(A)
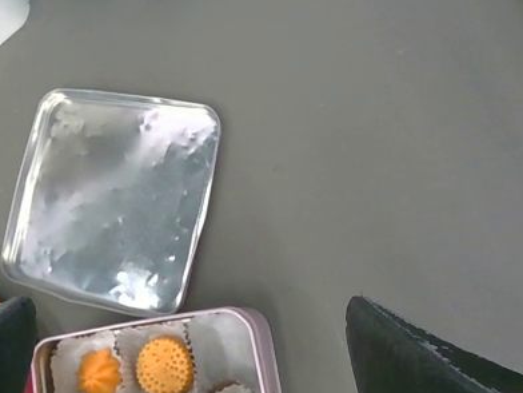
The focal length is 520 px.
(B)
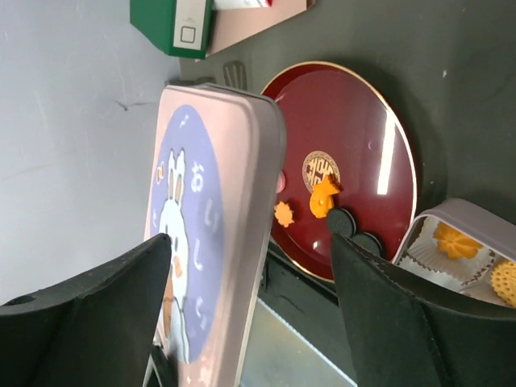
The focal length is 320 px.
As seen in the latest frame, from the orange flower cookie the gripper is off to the left.
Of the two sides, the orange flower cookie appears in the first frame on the left.
